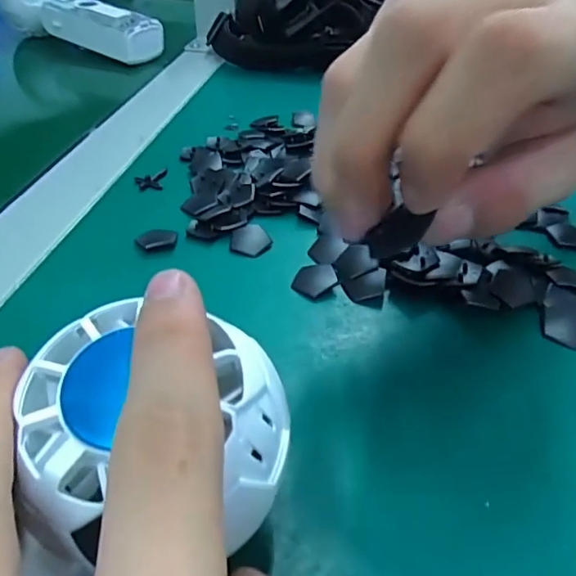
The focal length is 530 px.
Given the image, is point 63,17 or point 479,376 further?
point 63,17

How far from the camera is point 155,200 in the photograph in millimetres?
276

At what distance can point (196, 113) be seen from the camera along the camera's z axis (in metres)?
0.35

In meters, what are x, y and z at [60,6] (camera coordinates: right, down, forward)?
(-0.201, -0.247, 0.465)

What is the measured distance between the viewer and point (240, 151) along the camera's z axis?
0.31 meters

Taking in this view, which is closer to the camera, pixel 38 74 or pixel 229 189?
pixel 229 189

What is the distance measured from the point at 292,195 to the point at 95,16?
1.032 ft

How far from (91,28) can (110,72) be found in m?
0.04

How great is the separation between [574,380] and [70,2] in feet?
1.63

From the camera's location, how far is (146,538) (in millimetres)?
70

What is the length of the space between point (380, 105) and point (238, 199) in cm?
15.8

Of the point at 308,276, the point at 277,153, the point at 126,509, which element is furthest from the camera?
the point at 277,153

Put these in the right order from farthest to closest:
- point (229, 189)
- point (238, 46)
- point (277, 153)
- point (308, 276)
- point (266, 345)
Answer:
1. point (238, 46)
2. point (277, 153)
3. point (229, 189)
4. point (308, 276)
5. point (266, 345)

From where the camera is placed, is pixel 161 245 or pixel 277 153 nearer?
pixel 161 245

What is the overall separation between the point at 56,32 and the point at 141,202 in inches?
12.11

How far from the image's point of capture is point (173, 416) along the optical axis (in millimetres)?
86

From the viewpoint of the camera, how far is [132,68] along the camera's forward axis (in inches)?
18.01

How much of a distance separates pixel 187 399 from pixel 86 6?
1.570ft

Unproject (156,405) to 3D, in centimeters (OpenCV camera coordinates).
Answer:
(-2.2, 1.9, 8.7)

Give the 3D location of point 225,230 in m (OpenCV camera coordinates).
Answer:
(-0.029, -0.027, 0.247)

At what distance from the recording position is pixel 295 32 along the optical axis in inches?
17.01

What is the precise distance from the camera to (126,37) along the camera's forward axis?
0.43 meters

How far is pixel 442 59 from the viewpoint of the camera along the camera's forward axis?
0.11 m
